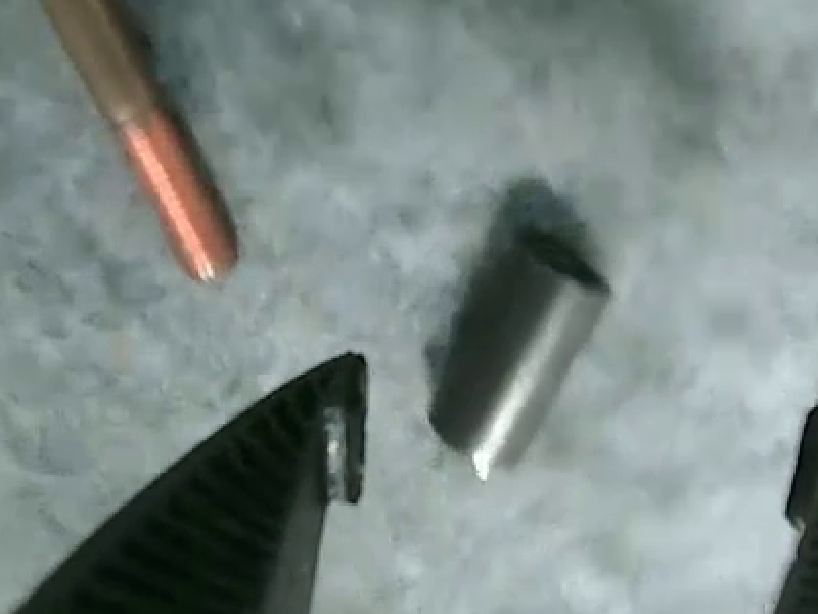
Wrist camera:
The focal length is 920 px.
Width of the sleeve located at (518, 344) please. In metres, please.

0.020 metres

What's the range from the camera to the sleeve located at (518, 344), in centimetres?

14.3 centimetres

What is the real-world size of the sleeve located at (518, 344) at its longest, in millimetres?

38 millimetres

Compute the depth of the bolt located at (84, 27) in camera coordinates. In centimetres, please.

13.2 centimetres

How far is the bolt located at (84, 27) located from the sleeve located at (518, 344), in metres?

0.079 metres

